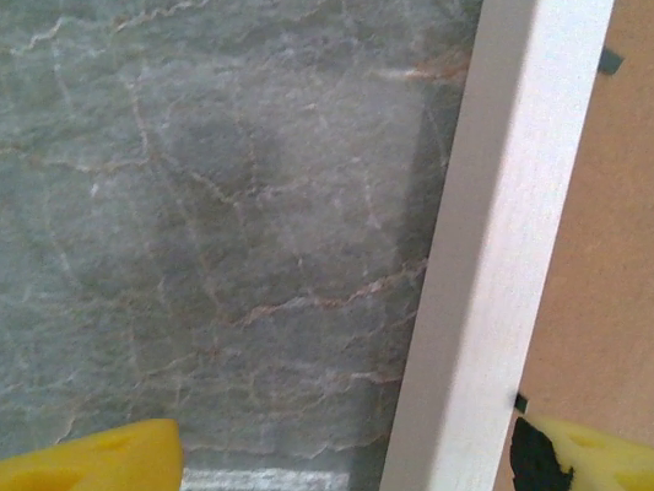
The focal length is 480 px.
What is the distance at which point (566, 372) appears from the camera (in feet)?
0.48

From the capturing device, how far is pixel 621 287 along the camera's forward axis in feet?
0.47

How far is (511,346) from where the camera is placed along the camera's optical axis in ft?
0.35

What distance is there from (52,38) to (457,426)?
0.400 ft

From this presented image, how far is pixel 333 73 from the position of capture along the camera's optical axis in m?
0.12

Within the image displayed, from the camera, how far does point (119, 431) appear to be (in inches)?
3.31

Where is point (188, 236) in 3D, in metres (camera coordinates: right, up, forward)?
(-0.033, 0.002, 0.115)

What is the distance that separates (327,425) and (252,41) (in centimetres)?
9.9

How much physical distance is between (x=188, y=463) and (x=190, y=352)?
0.099 feet

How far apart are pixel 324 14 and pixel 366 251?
0.06 m

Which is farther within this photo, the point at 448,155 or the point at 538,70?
the point at 448,155

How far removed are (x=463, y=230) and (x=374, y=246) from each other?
0.077 ft

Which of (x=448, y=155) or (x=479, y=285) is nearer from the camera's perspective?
(x=479, y=285)

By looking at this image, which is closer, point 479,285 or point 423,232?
point 479,285

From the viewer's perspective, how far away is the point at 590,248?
13.9cm

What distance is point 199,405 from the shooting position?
0.399ft

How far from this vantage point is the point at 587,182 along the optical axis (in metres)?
0.14

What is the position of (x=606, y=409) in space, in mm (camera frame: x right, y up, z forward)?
(91, -53, 152)

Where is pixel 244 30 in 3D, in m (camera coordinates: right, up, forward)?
(-0.019, 0.049, 0.111)

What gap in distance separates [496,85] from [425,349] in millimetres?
66

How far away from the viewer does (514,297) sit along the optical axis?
106mm
